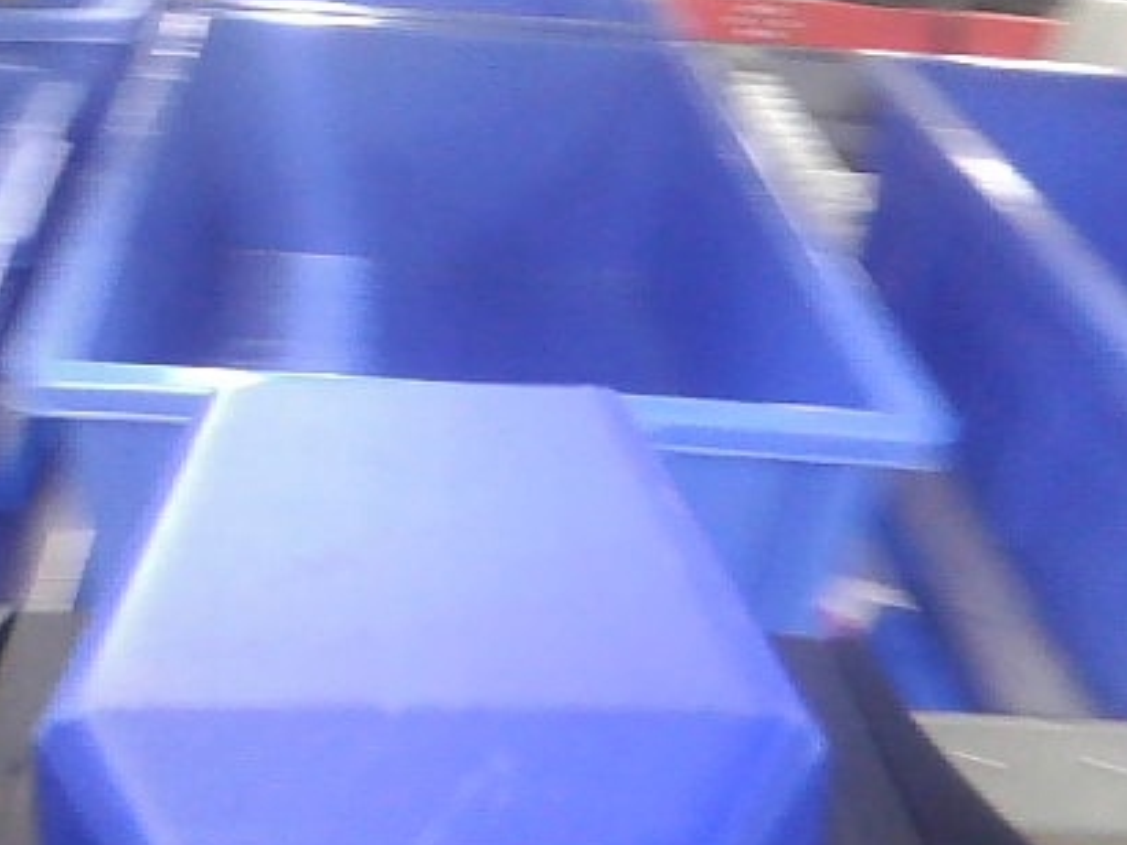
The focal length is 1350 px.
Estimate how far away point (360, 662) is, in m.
0.081
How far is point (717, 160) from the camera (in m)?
0.791
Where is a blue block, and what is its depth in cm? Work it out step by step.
Position in the image: (431, 755)
Edges: (39, 758), (821, 758)
Span in the image = 821 − 39 = 782 px
Actual span ≈ 4.3 cm
Depth = focal length × actual span ÷ span in the image = 1350 × 4.3 ÷ 782 = 7.4 cm
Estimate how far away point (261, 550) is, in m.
0.094
